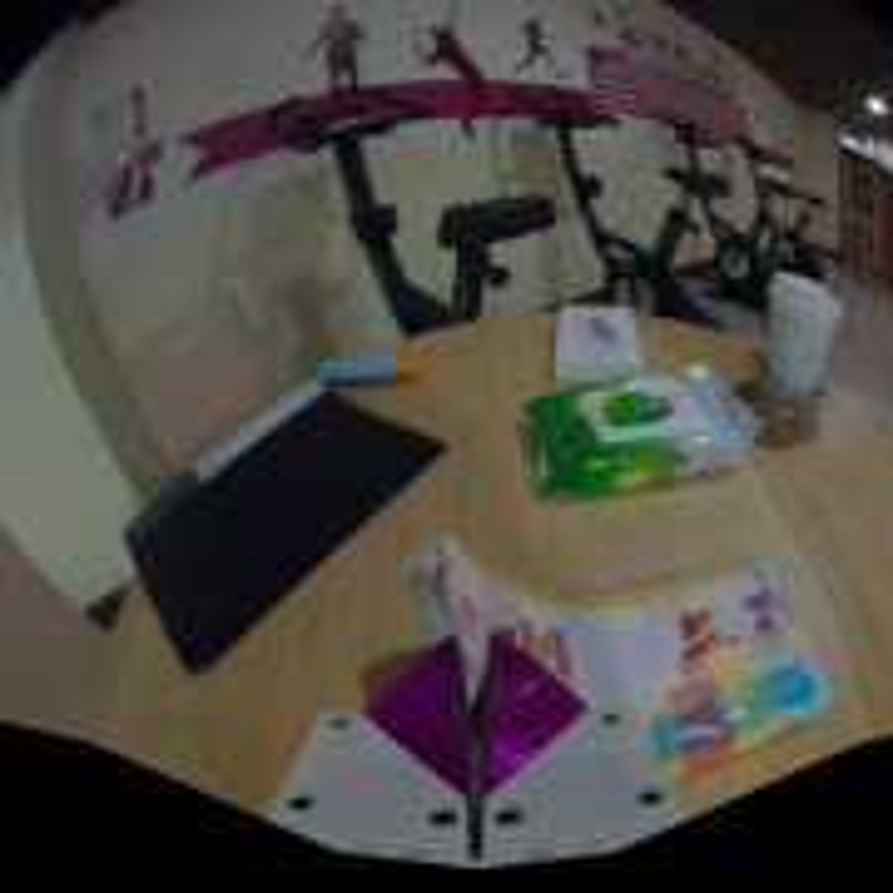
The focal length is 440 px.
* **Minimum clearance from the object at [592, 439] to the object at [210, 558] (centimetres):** 8.2
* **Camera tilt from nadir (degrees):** 52
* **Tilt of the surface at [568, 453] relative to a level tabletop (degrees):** 25
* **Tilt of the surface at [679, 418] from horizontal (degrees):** 3
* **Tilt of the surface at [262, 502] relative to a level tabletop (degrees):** 3
